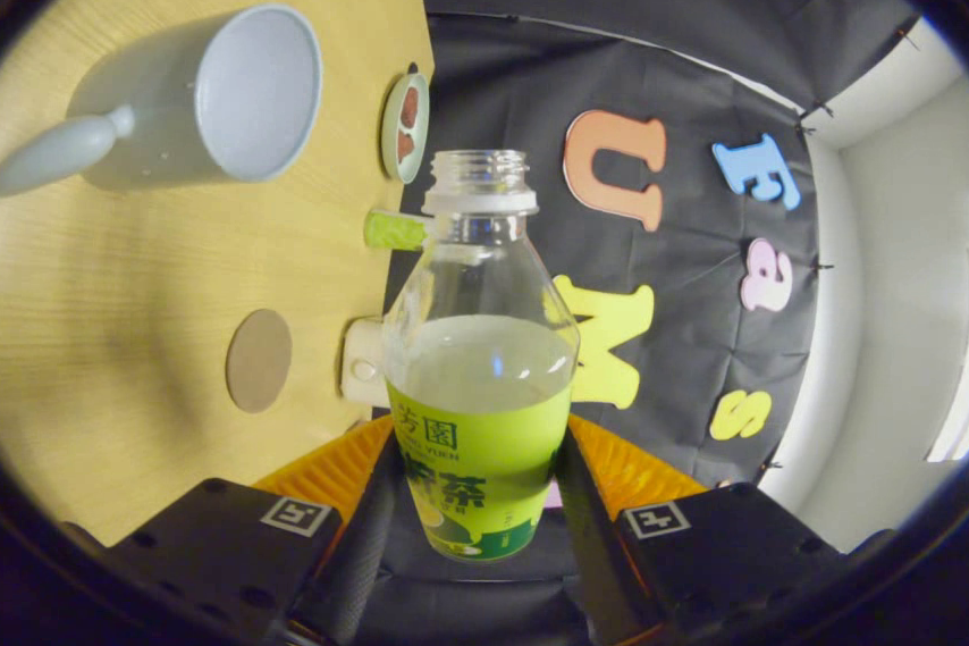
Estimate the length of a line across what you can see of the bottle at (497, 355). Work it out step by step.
Real size ≈ 5.7 cm
Edge pixels: (384, 355), (576, 355)
Apparent size = 576 − 384 = 192 px
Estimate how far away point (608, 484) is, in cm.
8.7
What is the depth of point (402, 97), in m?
0.54
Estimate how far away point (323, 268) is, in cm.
48.7
